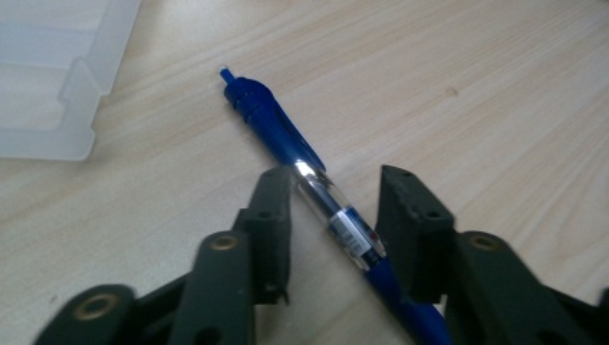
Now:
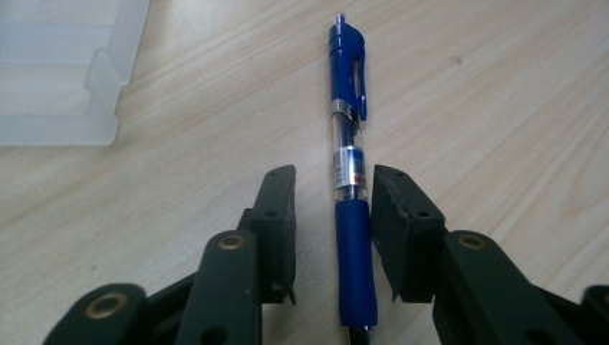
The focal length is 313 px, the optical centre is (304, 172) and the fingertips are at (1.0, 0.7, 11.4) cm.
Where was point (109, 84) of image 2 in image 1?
[87, 96]
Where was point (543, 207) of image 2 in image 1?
[532, 251]
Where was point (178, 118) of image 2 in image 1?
[162, 134]
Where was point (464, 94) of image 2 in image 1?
[459, 128]
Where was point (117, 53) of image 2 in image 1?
[98, 63]
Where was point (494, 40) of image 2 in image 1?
[491, 74]
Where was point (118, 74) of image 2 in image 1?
[98, 83]
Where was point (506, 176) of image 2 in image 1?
[496, 216]
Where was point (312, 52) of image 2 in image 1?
[307, 73]
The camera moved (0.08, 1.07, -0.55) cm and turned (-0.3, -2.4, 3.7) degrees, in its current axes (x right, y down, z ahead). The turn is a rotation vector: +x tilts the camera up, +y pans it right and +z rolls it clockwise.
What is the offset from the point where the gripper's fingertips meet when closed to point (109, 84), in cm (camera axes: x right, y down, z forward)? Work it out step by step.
Match in image 1: (87, 96)
Lens distortion: small
With the camera's turn undone = (87, 96) rotated by (0.3, 2.4, -3.7) degrees = (101, 110)
Disparity in y = 110 - 84 = 26 px
Pixels from centre = 110 - 172 = -62 px
Depth = (focal length * move down - pixels from centre * move ahead) / disparity = (313 * 1.07 - (-62) * (-0.55)) / 26 = (334.91 - 34.1) / 26 = 300.81 / 26 = 11.6 cm
Right of the camera = (x - centre x) * depth / focal length = (109 - 304) * 11.6 / 313 = -7.2 cm
Down from the camera = (y - centre y) * depth / focal length = (84 - 172) * 11.6 / 313 = -3.3 cm
From the fingertips = (right, down, depth) - fingertips = (-7.2, -3.3, 11.6) - (1.0, 0.7, 11.4) = (-8.2, -4.0, 0.2) cm
Between the fingers? no
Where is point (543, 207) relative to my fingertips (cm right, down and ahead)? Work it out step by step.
Match in image 1: (532, 251)
Lens distortion: small
With the camera's turn undone = (532, 251) rotated by (0.3, 2.4, -3.7) degrees = (557, 236)
Disparity in y = 236 - 207 = 29 px
Pixels from centre = 236 - 172 = 64 px
Depth = (focal length * move down - pixels from centre * move ahead) / disparity = (313 * 1.07 - 64 * (-0.55)) / 29 = (334.91 - (-35.2)) / 29 = 370.11 / 29 = 12.8 cm
Right of the camera = (x - centre x) * depth / focal length = (543 - 304) * 12.8 / 313 = 9.8 cm
Down from the camera = (y - centre y) * depth / focal length = (207 - 172) * 12.8 / 313 = 1.4 cm
From the fingertips = (right, down, depth) - fingertips = (9.8, 1.4, 12.8) - (1.0, 0.7, 11.4) = (8.8, 0.7, 1.4) cm
Between the fingers? no
